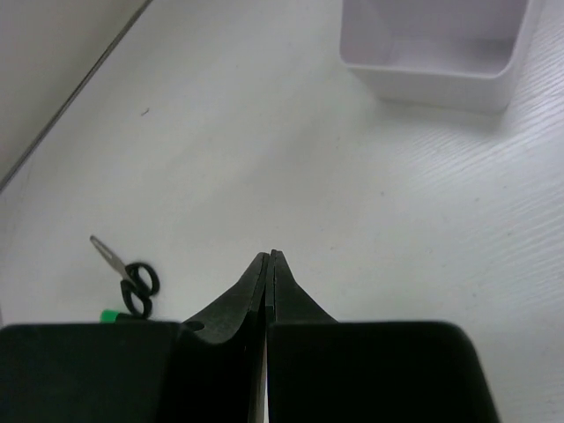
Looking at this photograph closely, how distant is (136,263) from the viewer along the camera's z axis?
414 mm

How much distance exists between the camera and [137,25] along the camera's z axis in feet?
1.43

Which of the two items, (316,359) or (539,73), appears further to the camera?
(539,73)

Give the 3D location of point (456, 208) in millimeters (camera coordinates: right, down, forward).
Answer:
(119, -4, 238)

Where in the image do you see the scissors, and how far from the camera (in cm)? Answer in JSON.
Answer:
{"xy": [135, 284], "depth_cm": 41.1}

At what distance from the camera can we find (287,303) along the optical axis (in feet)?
0.29

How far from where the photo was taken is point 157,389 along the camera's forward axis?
0.03 metres

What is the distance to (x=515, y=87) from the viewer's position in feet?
0.70

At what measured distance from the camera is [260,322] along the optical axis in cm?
7.8

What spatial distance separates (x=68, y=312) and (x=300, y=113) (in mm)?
452

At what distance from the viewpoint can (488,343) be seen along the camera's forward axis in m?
0.23

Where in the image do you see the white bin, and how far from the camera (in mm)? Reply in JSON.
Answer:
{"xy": [436, 45], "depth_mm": 245}

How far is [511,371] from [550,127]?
155 mm

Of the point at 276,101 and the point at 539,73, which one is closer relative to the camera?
the point at 539,73

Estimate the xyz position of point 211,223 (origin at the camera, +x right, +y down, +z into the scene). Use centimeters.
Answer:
(-7.3, 1.0, 35.8)

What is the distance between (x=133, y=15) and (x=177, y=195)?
9.97 inches

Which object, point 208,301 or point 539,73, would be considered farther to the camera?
point 208,301

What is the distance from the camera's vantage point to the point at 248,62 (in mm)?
338

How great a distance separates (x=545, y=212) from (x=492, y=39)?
0.12m
